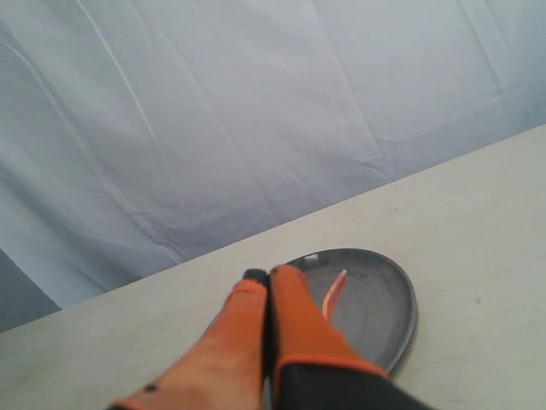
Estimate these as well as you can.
What's the camera's distance to the surface at (473, 389)? -> Maybe 31.4 cm.
Which has more distance from the camera: the surface at (49, 153) or the surface at (273, 295)? -> It's the surface at (49, 153).
Let me know the depth of the surface at (95, 108). -> It's roughly 82.0 cm from the lens.
Depth of the surface at (60, 274) from the viewer? -> Estimated at 108.5 cm.
